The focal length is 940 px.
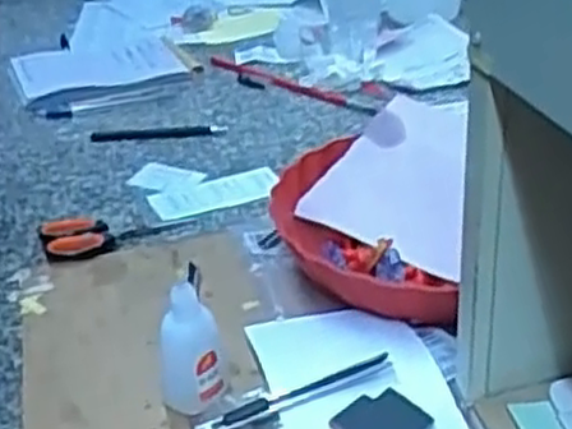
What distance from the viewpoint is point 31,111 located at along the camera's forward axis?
3.450 ft

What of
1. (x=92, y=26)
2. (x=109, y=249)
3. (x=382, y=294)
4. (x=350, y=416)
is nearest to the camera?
(x=350, y=416)

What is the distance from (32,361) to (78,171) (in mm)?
310

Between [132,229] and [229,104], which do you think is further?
[229,104]

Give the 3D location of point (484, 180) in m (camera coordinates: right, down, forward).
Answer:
(0.103, -0.018, 0.487)

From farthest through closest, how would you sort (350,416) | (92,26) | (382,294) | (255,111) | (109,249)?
(92,26) → (255,111) → (109,249) → (382,294) → (350,416)

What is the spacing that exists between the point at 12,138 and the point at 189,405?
0.510 meters

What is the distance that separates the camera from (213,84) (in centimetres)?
107.4

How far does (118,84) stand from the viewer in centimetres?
108.7

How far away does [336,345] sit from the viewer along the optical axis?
1.941 feet

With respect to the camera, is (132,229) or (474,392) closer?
(474,392)

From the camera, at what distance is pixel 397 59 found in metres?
1.128

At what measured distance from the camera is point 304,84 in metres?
1.053

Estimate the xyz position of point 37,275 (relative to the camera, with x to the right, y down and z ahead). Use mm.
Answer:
(-193, 47, 734)

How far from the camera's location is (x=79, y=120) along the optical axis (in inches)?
39.81

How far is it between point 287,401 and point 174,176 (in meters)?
0.375

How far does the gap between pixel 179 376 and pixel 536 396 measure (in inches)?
8.20

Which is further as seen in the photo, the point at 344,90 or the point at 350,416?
the point at 344,90

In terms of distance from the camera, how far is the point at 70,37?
131.4 centimetres

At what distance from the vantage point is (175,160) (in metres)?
0.912

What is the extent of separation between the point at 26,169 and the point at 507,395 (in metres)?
0.558

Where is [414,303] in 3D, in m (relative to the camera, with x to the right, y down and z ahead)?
(0.083, 0.057, 0.604)

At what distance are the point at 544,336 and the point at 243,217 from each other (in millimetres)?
320
